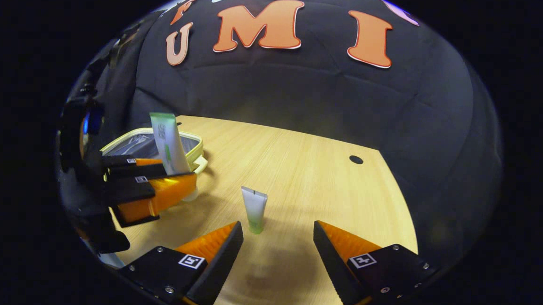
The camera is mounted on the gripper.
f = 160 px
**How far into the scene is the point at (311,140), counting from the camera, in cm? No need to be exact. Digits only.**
60

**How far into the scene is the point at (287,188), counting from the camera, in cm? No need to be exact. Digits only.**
37

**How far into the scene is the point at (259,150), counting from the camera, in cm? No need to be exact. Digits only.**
52

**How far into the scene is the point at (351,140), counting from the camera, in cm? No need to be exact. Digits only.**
58

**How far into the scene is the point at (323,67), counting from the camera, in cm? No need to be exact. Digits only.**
43

